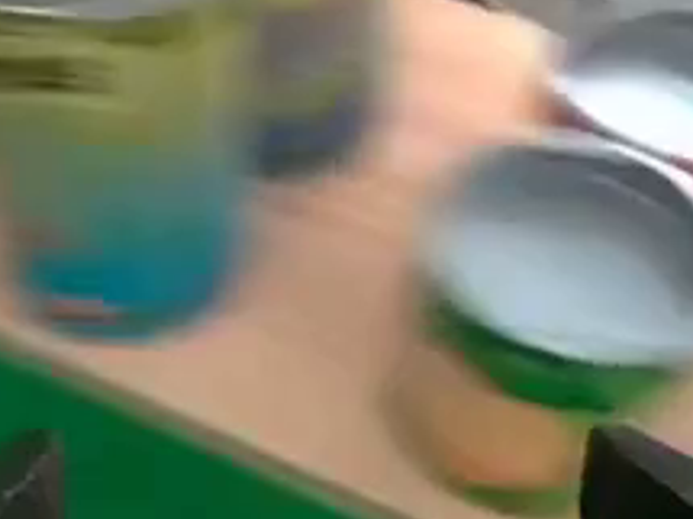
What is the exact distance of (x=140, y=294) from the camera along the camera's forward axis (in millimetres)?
264

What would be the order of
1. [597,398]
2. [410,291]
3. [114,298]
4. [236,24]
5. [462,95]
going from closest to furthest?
[597,398], [236,24], [114,298], [410,291], [462,95]

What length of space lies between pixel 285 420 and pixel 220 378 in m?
0.021

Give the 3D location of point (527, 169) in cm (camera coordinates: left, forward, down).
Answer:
(-4.0, 24.2, -2.0)

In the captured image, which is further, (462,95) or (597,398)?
(462,95)

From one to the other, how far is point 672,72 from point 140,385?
15.6cm

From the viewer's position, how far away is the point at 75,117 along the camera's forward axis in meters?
0.223

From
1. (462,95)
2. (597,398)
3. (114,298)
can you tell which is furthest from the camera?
(462,95)

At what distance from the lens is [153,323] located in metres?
0.272

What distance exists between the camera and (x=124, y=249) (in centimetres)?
25.3

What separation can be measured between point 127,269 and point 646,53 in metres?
0.143

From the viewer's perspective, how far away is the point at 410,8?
382 millimetres

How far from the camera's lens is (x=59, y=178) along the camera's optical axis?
0.234m

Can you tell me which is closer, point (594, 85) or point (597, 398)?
point (597, 398)

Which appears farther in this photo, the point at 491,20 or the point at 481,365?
the point at 491,20

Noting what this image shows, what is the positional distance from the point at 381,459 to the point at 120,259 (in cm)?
8.0

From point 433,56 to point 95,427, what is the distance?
20.0 centimetres

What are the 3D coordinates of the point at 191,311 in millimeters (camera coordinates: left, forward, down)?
(41, 276, 14)

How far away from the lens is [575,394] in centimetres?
21.1

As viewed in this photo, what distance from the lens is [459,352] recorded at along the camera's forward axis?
0.215 metres

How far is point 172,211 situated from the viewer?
252 mm

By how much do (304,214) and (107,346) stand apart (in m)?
0.072

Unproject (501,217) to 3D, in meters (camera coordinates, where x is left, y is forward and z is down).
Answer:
(-0.032, 0.230, -0.009)
